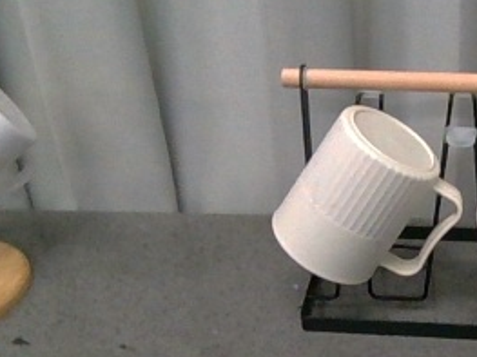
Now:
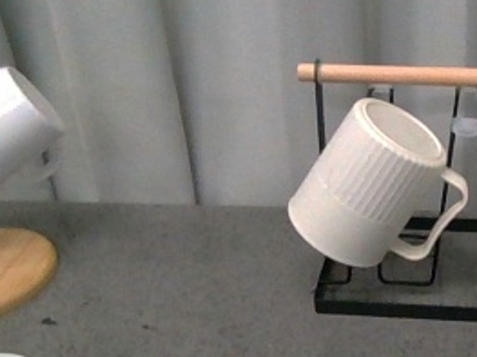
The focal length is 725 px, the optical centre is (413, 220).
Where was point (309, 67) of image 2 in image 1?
[293, 73]
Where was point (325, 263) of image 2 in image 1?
[312, 279]
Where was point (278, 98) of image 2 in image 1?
[263, 102]
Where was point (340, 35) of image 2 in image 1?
[326, 36]
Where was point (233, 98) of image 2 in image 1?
[215, 102]
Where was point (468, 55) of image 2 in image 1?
[462, 57]
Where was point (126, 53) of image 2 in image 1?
[101, 56]
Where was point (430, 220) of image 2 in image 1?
[424, 230]
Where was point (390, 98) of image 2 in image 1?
[380, 104]
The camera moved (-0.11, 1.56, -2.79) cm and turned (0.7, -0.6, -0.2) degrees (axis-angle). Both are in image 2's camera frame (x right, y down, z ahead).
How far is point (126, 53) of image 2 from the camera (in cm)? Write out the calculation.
Same point in image 1: (101, 56)
Lens distortion: small
Corrected for the turn = (101, 56) rotated by (-0.7, 0.6, 0.2) degrees = (111, 65)
Shift in x = 111 - 126 = -15 px
Pixels from centre = 111 - 413 = -302 px
Depth = (focal length × move right - pixels from centre × move ahead) / shift = (725 × (-0.11) - (-302) × (-2.79)) / (-15) = (-79.75 - 842.58) / (-15) = -922.33 / (-15) = 61.5 cm
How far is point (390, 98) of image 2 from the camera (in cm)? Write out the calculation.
Same point in image 1: (380, 104)
Lens distortion: small
Corrected for the turn = (380, 104) rotated by (-0.7, 0.6, 0.2) degrees = (388, 113)
Shift in y = 113 - 98 = 15 px
Pixels from centre = 113 - 220 = -107 px
Depth = (focal length × move down - pixels from centre × move ahead) / shift = (725 × 1.56 - (-107) × (-2.79)) / 15 = (1131 - 298.53) / 15 = 832.47 / 15 = 55.5 cm
